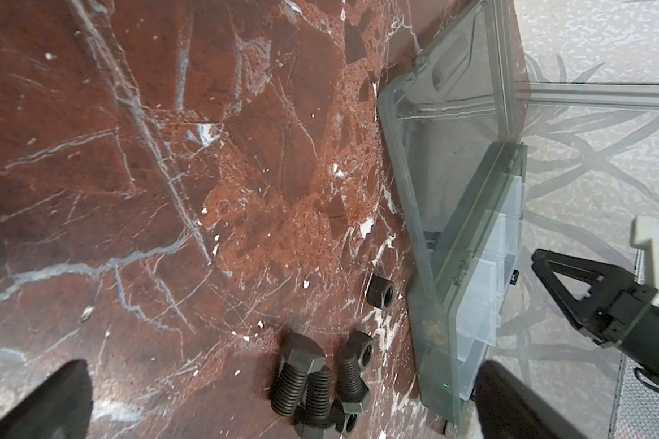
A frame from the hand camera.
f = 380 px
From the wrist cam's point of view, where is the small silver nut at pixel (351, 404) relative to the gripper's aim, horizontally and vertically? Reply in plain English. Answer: Slide 4.9 centimeters to the right and 19.1 centimeters down.
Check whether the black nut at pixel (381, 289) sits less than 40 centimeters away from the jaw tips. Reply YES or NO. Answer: YES
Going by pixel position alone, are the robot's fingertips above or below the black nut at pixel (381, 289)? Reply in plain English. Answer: In the photo, the robot's fingertips are below the black nut at pixel (381, 289).
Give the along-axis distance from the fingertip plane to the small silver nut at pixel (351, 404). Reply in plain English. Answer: Approximately 11.9 centimeters.
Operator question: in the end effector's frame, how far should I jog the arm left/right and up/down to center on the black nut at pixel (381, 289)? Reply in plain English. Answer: To center the black nut at pixel (381, 289) on the tool axis, the gripper moves 7.9 centimeters to the right and 13.9 centimeters down.
